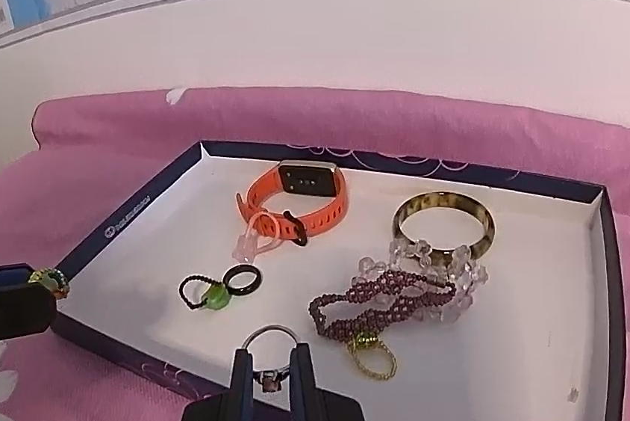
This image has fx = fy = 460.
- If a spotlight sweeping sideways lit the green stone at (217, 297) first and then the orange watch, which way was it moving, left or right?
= right
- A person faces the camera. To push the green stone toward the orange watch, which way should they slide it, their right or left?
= left
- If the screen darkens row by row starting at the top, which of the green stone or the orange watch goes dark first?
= the orange watch
